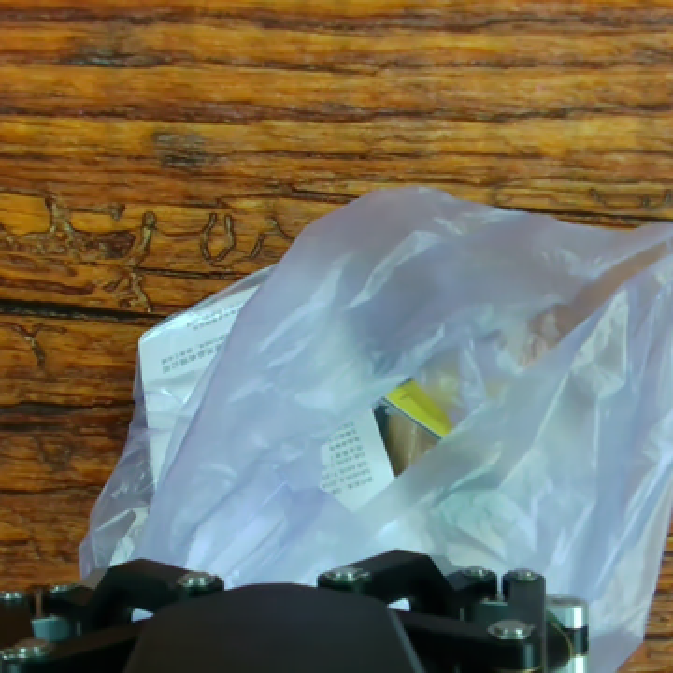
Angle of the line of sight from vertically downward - 5°
